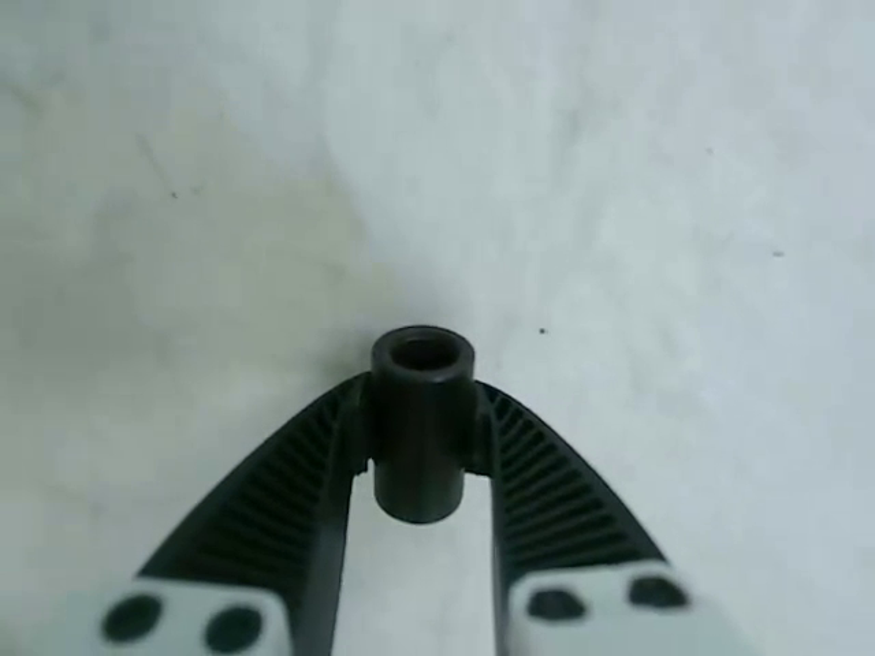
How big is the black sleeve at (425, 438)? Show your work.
Real size ≈ 4.3 cm
Endpoints: (423, 325), (427, 522)
Size in pixels = sqrt((427 - 423)^2 + (522 - 325)^2) = 197 px
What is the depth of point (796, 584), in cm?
17.6
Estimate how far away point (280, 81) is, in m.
0.120
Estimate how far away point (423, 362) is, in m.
0.128
